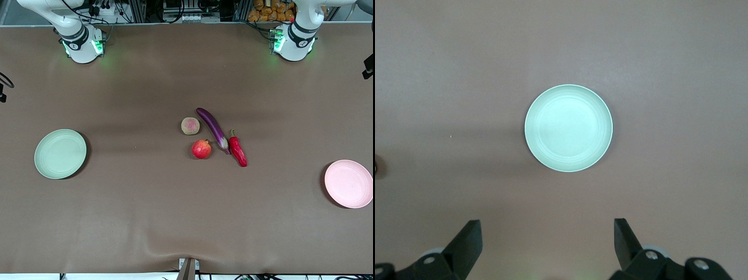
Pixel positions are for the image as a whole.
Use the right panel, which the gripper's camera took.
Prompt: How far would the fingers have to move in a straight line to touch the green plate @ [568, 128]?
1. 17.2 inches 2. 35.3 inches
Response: 1. 17.2 inches

